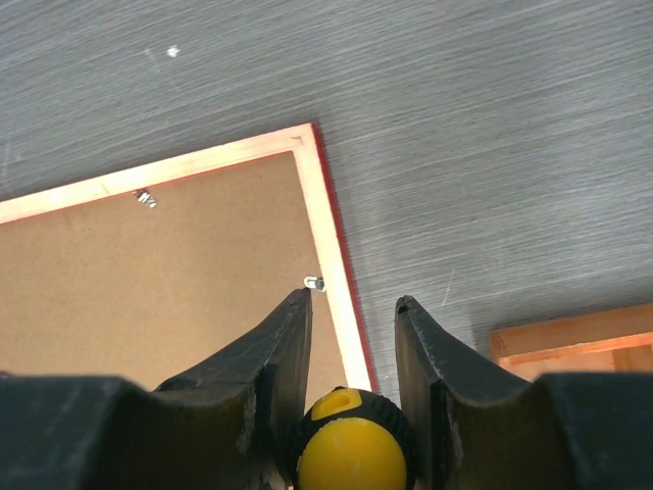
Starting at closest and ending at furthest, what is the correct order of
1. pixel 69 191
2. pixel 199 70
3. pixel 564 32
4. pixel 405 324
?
pixel 405 324, pixel 564 32, pixel 199 70, pixel 69 191

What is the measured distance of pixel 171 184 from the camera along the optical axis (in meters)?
0.330

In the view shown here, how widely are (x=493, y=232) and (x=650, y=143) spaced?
0.112 metres

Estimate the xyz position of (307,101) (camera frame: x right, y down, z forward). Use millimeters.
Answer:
(-12, -99, 308)

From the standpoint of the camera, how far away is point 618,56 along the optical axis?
0.262 metres

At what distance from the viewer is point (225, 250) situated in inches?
12.89

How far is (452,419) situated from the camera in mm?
61

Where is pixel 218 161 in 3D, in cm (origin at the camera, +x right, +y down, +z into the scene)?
(-7.5, -5.9, 32.0)

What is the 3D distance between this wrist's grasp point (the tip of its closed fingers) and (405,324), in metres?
0.031

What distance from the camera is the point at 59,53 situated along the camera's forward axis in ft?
1.127

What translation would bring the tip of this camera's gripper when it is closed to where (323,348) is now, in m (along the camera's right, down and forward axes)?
(-0.010, 0.056, 0.175)

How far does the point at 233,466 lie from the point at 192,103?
1.002 ft

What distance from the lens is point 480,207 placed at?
0.958ft

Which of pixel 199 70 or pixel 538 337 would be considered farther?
pixel 199 70

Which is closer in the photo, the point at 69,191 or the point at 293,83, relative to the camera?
the point at 293,83

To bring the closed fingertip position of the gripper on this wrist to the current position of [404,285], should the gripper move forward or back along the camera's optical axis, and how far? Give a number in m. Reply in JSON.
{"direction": "forward", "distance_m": 0.161}

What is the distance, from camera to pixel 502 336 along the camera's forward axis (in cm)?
28.5

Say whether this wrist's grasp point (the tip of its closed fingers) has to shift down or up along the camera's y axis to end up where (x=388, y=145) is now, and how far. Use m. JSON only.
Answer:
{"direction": "up", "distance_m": 0.088}

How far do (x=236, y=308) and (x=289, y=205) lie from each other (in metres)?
0.086

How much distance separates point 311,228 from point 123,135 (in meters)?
0.159

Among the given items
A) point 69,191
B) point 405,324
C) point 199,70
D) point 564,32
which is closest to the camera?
point 405,324

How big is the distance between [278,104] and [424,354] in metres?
0.258

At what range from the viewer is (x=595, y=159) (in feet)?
0.893

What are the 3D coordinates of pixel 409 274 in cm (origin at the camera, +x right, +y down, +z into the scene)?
(5.9, 2.1, 30.8)

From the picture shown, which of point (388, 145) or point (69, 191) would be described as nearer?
point (388, 145)

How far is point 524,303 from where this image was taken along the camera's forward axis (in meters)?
0.294

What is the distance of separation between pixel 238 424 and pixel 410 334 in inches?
2.16
